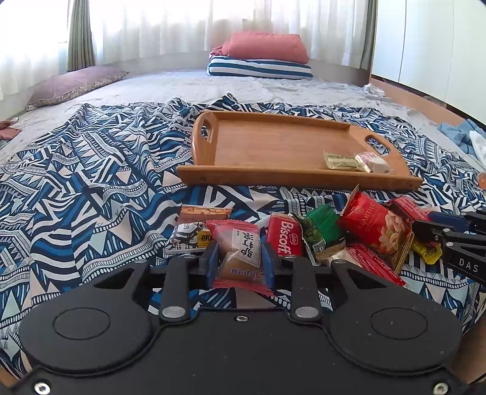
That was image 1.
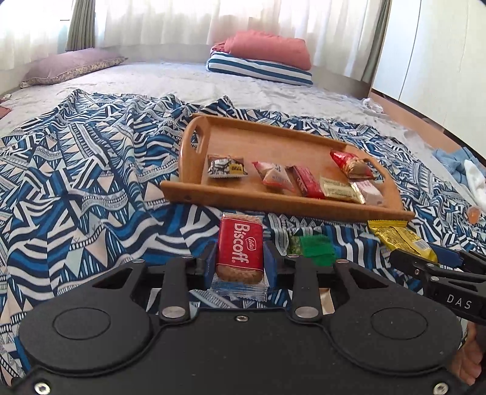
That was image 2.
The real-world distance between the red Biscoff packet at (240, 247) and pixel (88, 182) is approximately 21.8 centimetres.
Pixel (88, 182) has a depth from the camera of 23.7 centimetres.
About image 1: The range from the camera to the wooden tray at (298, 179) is 27.1 centimetres.
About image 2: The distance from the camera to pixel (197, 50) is 137.3 centimetres.
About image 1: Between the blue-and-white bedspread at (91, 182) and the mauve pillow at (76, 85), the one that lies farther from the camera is the mauve pillow.
